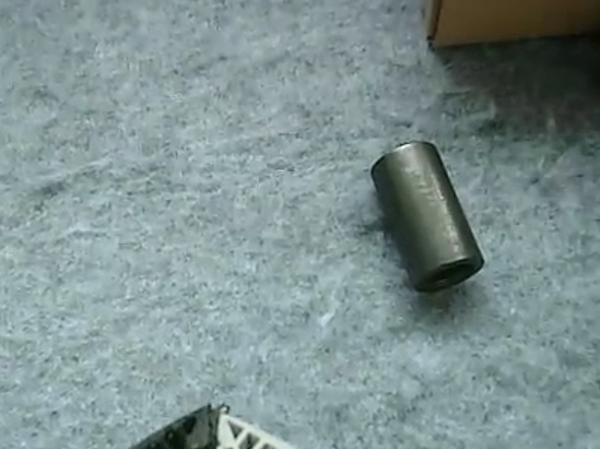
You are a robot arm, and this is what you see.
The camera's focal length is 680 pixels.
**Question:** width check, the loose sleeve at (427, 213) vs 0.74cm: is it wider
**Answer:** Yes

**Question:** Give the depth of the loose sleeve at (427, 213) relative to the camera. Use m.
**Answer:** 0.163m

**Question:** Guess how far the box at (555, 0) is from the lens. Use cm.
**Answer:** 17.3cm

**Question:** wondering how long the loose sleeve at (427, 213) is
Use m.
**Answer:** 0.037m

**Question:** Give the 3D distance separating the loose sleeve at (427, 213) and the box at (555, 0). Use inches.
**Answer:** 2.6in

